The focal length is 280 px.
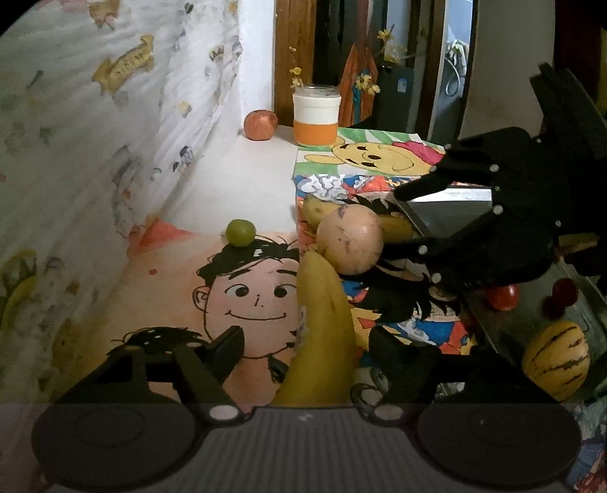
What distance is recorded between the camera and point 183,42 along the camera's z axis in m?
0.196

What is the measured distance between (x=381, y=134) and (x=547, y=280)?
1.436 feet

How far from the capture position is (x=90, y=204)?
0.382ft

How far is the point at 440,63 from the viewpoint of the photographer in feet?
5.514

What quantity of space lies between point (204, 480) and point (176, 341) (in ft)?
0.469

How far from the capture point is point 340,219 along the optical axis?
191 mm

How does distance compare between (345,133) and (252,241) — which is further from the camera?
(345,133)

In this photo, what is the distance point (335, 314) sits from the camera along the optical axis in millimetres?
148

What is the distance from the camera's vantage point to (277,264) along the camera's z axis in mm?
226

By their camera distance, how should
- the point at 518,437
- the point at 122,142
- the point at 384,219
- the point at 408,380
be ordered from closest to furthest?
the point at 518,437
the point at 408,380
the point at 122,142
the point at 384,219

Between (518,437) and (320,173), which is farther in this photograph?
(320,173)

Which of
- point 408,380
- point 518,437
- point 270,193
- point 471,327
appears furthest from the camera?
point 270,193

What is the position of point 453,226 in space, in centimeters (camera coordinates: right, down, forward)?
(16.6, -4.1, 28.6)

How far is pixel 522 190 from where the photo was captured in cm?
14.1

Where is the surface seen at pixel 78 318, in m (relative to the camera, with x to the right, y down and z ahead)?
(-0.123, 0.030, 0.112)

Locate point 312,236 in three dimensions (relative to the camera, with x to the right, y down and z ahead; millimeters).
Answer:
(5, -23, 257)

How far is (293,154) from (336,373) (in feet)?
1.285

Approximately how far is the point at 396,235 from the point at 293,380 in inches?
6.16

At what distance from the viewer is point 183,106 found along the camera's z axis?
0.743 feet

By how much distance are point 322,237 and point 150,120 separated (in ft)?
0.513

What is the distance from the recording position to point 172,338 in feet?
0.531

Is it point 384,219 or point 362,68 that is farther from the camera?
point 362,68

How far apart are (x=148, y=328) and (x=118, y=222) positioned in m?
0.073
